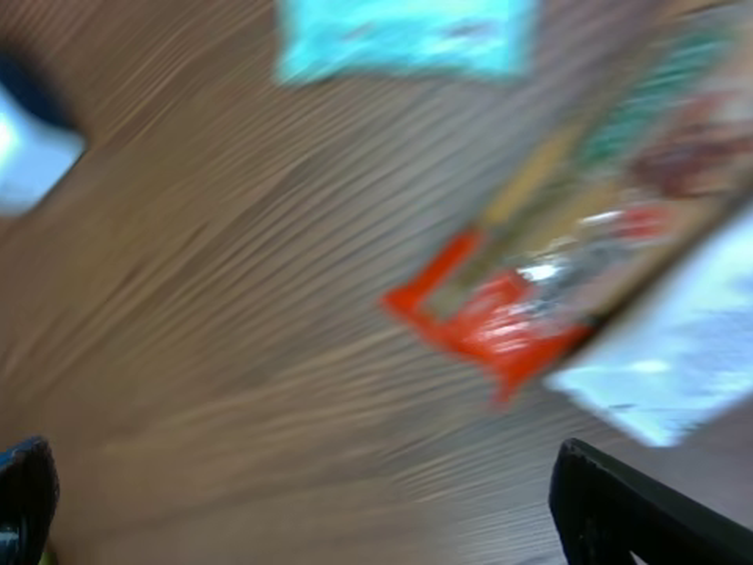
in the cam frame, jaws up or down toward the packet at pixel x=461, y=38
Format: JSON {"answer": "up"}
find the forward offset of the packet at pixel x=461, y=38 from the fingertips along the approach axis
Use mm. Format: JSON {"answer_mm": 224}
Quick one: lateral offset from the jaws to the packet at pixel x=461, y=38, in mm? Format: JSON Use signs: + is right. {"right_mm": 82}
